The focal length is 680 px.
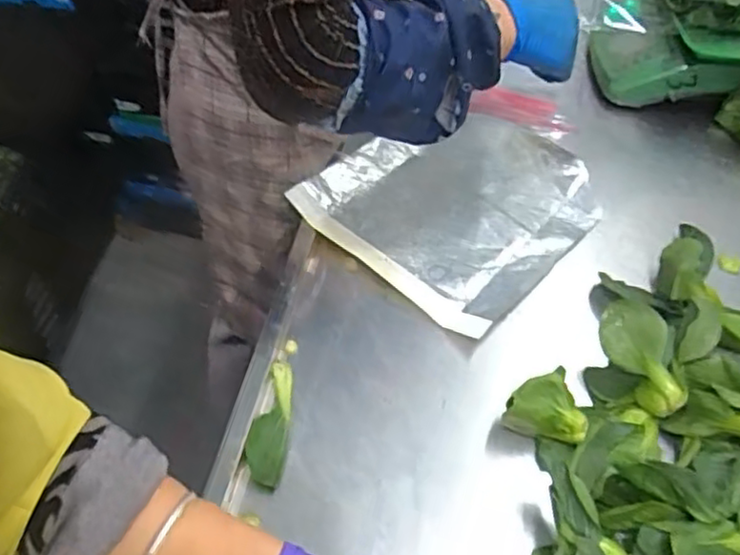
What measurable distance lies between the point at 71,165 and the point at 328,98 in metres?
1.313

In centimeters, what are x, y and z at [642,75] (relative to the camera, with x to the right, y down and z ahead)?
(37.2, -27.5, 92.3)

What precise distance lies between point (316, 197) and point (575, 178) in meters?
0.323

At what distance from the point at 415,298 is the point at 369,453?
18.0cm

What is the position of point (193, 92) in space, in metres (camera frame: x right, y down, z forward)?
(-0.194, -0.203, 0.740)

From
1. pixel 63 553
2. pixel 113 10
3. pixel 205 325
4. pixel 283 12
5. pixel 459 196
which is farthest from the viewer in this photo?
pixel 205 325

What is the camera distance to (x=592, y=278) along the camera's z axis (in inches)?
29.19

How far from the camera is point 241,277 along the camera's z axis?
3.003ft

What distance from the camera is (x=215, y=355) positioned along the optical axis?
1.160 m

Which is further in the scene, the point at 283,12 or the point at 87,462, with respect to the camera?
the point at 283,12

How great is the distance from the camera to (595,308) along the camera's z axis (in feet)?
2.402

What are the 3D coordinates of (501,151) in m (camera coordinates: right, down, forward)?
(0.167, -0.161, 0.860)

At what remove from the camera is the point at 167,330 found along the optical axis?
1.558 meters

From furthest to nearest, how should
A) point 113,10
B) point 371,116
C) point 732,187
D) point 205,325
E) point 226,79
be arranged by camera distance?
point 205,325
point 113,10
point 732,187
point 226,79
point 371,116

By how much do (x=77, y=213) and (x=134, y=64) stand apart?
48.3 cm

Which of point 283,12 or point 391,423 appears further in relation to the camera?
point 391,423

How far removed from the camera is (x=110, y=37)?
1.367m

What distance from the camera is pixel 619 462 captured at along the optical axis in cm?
54.1

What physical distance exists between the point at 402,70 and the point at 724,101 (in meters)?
0.579

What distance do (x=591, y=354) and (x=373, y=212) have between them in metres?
0.285

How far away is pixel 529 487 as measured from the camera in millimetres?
632

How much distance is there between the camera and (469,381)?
653mm

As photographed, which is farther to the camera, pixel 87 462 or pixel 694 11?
pixel 694 11
